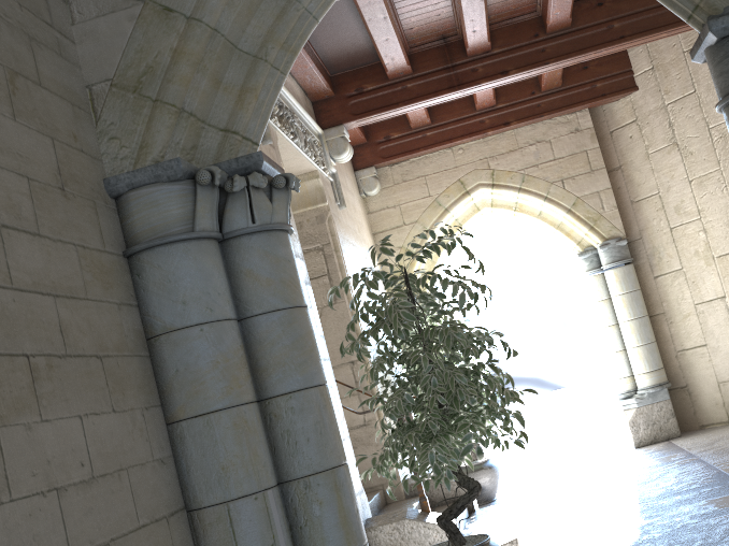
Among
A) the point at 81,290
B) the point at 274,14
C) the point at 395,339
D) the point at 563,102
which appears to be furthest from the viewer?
the point at 563,102

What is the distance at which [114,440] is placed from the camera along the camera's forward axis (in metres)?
2.24

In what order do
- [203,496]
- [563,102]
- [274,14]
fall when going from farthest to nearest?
1. [563,102]
2. [274,14]
3. [203,496]

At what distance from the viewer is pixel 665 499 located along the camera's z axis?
17.4ft

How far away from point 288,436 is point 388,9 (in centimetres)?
362

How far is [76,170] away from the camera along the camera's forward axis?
246cm

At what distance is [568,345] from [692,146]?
291cm

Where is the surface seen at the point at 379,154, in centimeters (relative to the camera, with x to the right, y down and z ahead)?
(13, -104, 836)

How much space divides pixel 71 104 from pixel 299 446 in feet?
3.57

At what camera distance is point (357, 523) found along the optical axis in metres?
2.68

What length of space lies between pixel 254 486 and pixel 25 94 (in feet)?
3.68

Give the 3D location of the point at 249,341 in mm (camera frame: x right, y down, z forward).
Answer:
(-316, 190, 2682)

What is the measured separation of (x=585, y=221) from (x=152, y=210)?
6089mm

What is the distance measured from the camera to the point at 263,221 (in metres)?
2.73

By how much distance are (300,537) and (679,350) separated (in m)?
6.15

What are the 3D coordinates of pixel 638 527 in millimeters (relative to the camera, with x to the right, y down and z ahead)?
(1394, 1297, 4771)

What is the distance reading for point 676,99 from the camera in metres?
7.75

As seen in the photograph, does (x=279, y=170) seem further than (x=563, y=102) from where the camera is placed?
No

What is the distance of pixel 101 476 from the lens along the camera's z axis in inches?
83.9

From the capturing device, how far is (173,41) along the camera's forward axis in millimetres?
2659

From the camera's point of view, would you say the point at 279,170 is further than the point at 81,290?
Yes

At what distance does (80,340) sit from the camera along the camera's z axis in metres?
2.21

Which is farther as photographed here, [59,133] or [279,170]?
[279,170]
